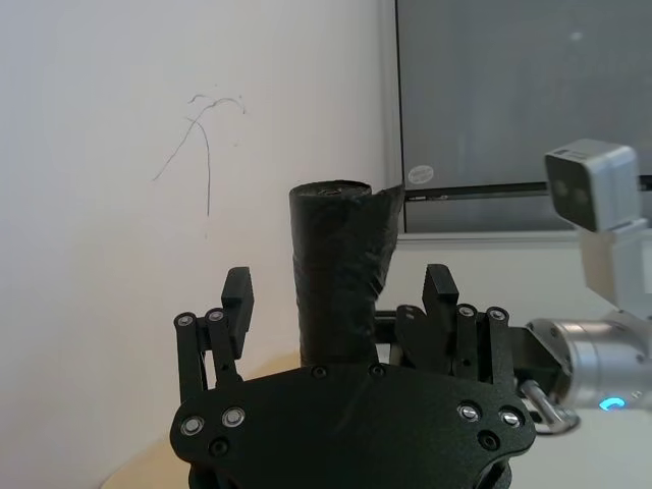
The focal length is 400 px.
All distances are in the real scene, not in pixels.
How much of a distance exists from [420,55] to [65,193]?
1058 millimetres

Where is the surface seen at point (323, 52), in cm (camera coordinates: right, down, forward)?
(-0.3, -33.8, 69.8)

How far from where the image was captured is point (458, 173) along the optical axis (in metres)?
1.147

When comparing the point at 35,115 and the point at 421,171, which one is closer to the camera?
the point at 35,115

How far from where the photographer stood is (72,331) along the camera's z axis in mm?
337

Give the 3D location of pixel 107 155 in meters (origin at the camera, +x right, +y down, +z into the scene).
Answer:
(-0.187, -0.077, 0.341)

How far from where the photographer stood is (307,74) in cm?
64.4

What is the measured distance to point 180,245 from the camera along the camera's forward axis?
17.06 inches

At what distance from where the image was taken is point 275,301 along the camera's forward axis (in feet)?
2.051

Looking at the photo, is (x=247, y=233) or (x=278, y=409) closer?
(x=278, y=409)

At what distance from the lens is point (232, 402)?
0.117m

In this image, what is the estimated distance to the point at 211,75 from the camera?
43.3 cm

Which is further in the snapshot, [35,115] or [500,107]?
[500,107]

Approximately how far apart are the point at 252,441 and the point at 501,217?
3.812 ft

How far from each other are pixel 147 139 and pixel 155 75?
5.8 cm

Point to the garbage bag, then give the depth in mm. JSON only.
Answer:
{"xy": [336, 269], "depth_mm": 149}

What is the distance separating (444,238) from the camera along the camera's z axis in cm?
106.2

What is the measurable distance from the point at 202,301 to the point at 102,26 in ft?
0.949
